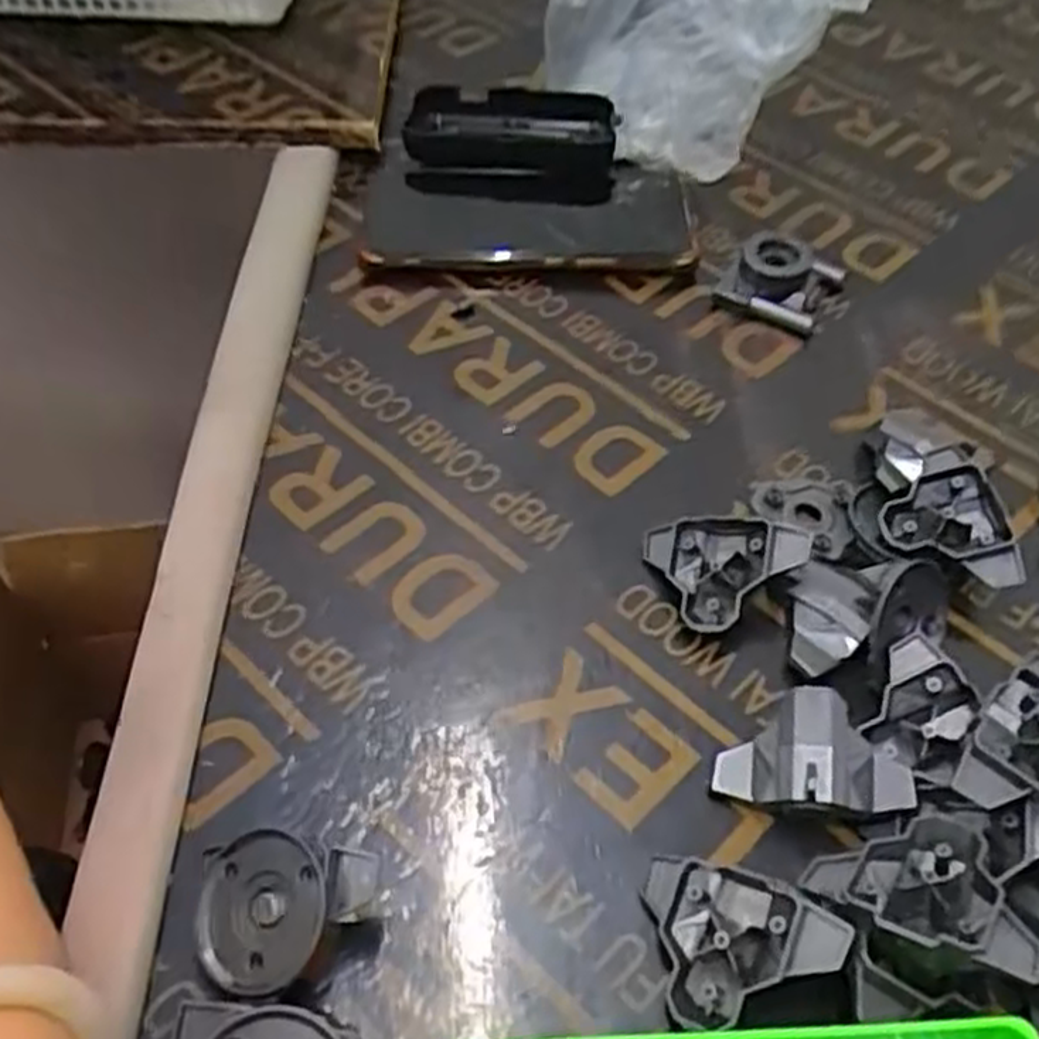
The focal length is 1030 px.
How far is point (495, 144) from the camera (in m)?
0.54
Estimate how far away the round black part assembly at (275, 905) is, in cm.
28.8
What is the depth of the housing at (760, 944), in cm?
29.4
